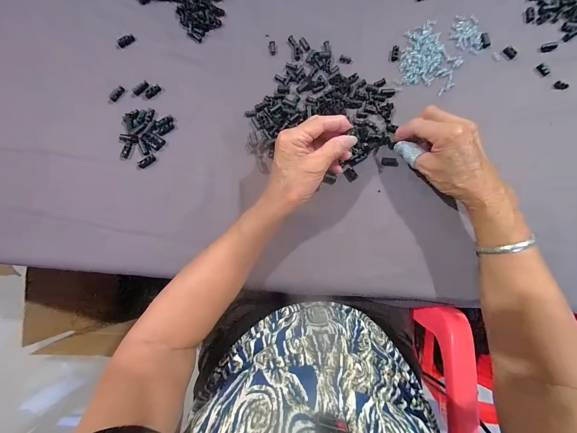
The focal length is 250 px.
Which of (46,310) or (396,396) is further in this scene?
(46,310)

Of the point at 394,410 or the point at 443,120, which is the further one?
the point at 443,120

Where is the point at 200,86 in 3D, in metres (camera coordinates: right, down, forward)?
(-0.130, -0.190, 0.366)

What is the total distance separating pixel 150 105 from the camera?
361mm

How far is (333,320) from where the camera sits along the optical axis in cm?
34.6

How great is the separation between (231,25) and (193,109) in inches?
5.55

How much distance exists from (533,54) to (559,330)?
378 millimetres

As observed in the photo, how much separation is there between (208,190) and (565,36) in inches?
22.33

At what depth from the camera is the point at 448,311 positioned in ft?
1.256

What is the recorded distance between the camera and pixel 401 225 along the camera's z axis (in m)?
0.339

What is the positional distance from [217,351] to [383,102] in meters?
0.448

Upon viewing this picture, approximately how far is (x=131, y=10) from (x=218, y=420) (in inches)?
21.46

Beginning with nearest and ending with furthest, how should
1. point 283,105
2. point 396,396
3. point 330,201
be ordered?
point 396,396 → point 283,105 → point 330,201

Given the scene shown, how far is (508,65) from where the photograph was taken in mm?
365

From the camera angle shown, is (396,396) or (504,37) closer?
(396,396)

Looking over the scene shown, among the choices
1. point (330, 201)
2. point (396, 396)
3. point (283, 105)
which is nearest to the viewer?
point (396, 396)

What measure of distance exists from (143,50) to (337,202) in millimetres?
381

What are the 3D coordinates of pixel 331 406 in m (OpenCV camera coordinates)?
(0.040, 0.173, 0.227)

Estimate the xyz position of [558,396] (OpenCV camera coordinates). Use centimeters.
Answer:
(25.3, 16.8, 23.3)

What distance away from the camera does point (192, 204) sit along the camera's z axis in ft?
1.175

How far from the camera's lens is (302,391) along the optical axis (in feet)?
0.764

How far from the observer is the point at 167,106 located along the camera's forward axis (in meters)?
0.361

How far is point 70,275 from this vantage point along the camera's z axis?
0.618 m
